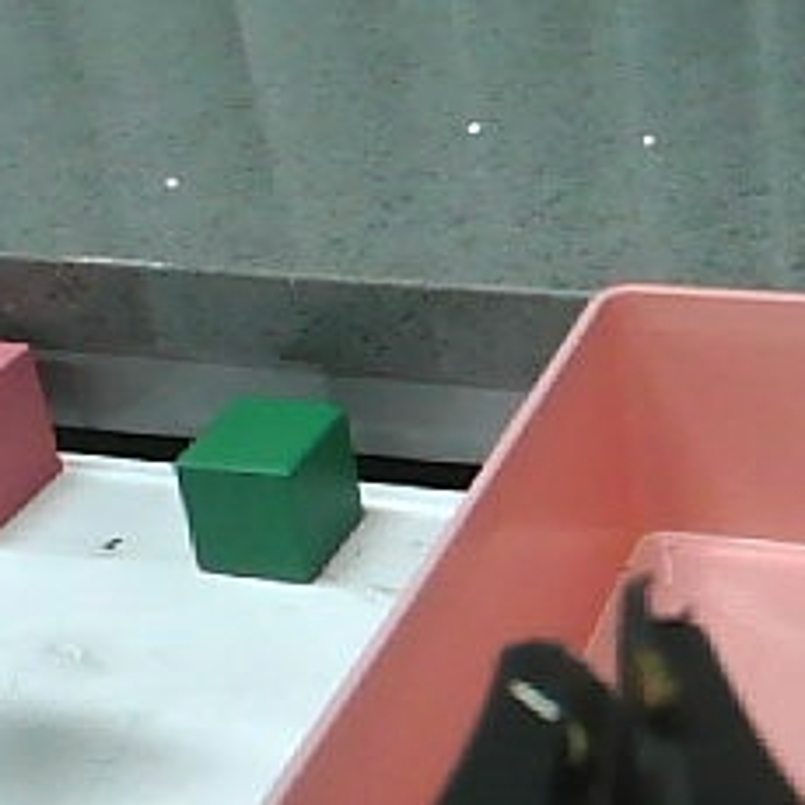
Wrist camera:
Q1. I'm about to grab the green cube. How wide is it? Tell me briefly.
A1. Around 0.063 m, I'd say.

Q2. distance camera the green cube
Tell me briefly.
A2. About 0.627 m from the camera.

